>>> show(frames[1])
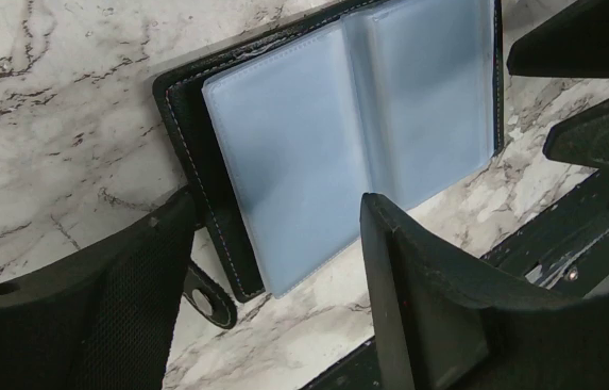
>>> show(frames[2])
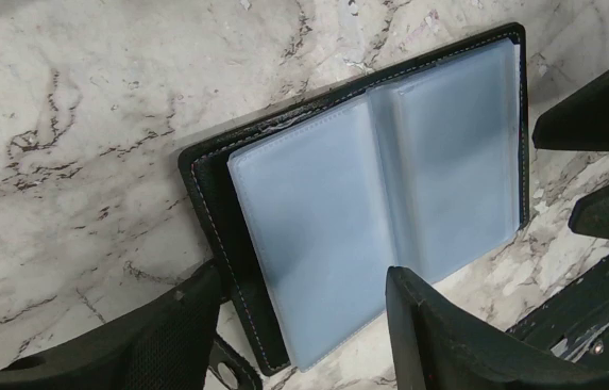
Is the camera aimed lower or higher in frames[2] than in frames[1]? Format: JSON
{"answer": "higher"}
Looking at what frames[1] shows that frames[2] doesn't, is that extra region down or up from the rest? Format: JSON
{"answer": "down"}
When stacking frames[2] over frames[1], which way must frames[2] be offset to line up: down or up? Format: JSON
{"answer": "up"}
